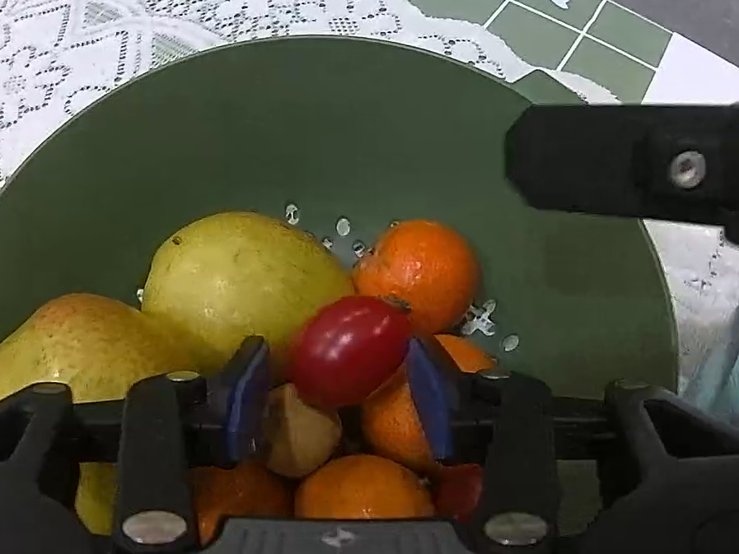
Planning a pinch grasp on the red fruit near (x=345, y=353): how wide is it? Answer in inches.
approx. 1.0 in
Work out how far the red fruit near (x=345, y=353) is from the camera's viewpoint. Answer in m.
approx. 0.148 m
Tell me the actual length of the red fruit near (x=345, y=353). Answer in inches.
approx. 1.4 in
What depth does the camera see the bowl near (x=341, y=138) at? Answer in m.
approx. 0.223 m
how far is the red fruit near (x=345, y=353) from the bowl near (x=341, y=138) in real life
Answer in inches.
approx. 3.8 in
